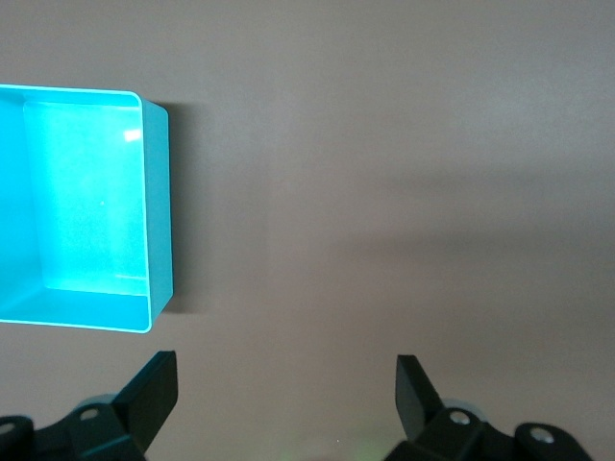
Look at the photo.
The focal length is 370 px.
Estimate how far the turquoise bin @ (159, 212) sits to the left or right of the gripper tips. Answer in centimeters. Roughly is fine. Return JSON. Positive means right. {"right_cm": -20}
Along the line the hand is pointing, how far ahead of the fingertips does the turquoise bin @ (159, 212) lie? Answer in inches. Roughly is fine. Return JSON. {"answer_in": 14}
